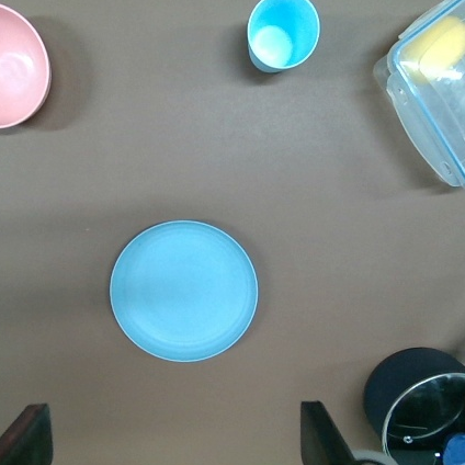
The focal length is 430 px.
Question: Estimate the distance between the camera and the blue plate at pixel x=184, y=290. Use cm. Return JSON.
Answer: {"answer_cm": 59.5}

